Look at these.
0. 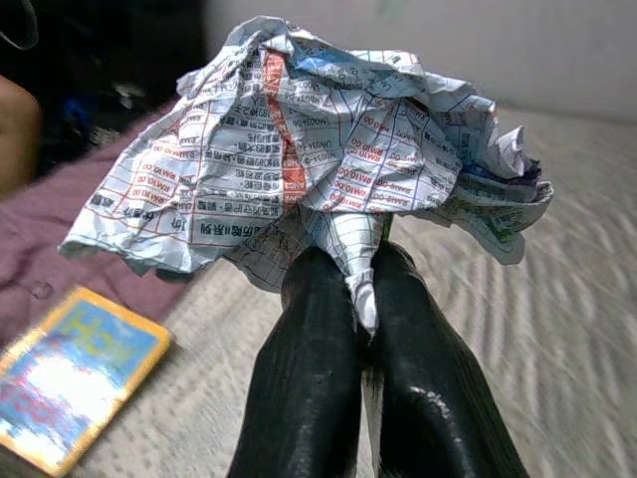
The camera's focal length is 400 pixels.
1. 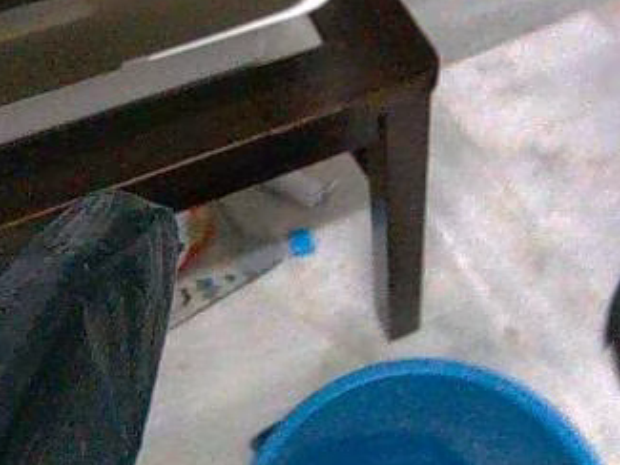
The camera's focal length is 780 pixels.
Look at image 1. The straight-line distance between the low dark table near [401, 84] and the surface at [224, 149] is 12.0 cm.
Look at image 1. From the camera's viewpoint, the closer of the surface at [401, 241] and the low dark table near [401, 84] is the low dark table near [401, 84].
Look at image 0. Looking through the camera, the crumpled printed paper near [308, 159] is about 9.6 cm away.
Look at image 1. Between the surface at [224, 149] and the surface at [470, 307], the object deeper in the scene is the surface at [470, 307].
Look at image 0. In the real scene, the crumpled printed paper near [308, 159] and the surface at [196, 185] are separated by 2.6 cm, point to point.
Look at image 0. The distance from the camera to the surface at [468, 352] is 6.4 cm.
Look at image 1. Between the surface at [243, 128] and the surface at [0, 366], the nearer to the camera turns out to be the surface at [0, 366].
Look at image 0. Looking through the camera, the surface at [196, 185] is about 9.3 cm away.
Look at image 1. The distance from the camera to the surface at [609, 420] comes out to 77.5 cm.
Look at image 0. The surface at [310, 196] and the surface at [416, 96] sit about 3.6 cm from each other.
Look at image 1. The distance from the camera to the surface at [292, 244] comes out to 92.2 cm.
